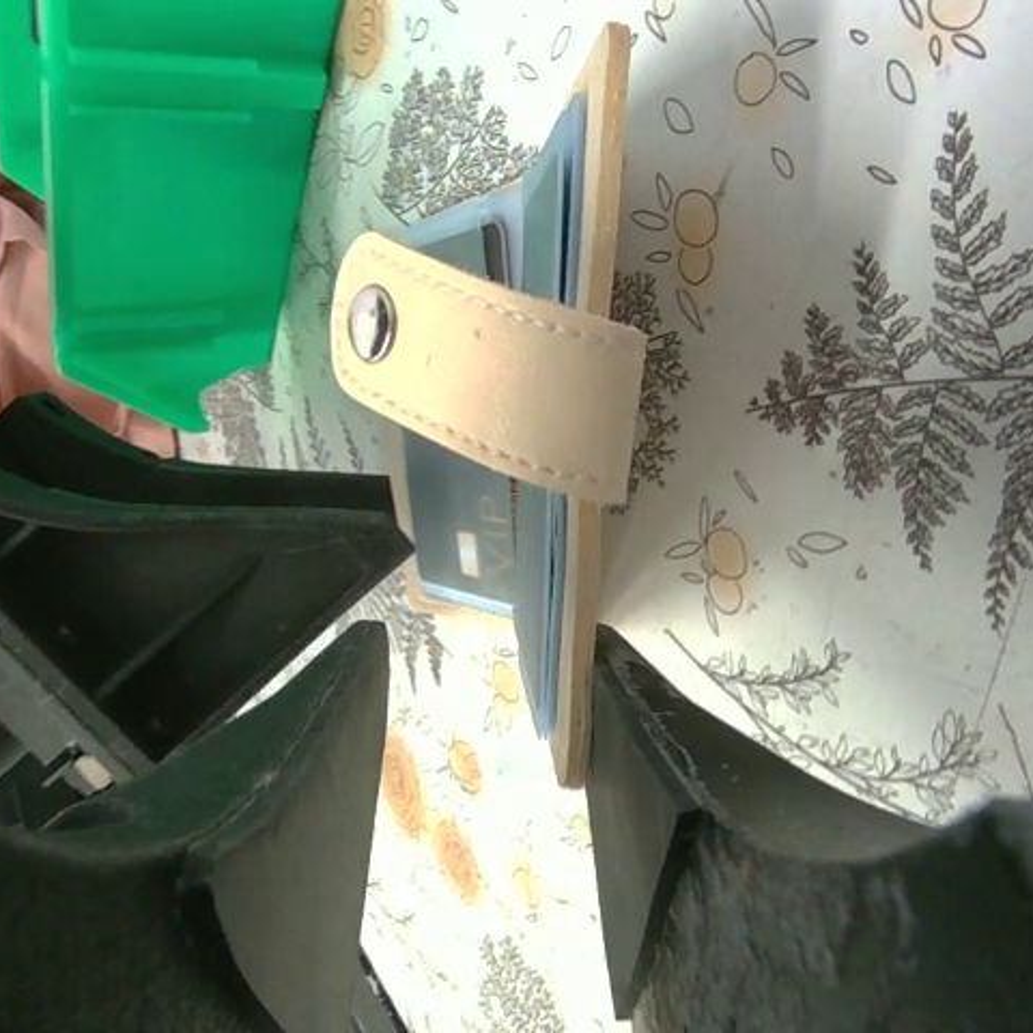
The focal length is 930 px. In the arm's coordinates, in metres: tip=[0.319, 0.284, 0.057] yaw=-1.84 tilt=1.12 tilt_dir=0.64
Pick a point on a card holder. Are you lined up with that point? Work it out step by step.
Card holder: pixel (487, 356)
Where the gripper would land if lowered vertically: (714, 582)
Error right in the picture: about 0.010 m (measured in the arm's xy plane; from this camera angle, the point appears left of the landing spot)
Error up in the picture: about 0.046 m
Picture right, in the arm's axes = (cos(yaw), sin(yaw)) = (cos(-1.84), sin(-1.84)) = (-0.266, -0.964)
Picture up, in the arm's axes = (-sin(yaw), cos(yaw)) = (0.964, -0.266)
Move = error right * picture right + error up * picture up = 0.010 * (-0.266, -0.964) + 0.046 * (0.964, -0.266) = (0.042, -0.022) m
Goal = tip + move = (0.319, 0.284) + (0.042, -0.022) = (0.361, 0.262) m
Length of the move = sqrt(0.042^2 + (-0.022)^2) = 0.047 m
Lined up (within 0.02 m)? 0.047 >= 0.02, so no
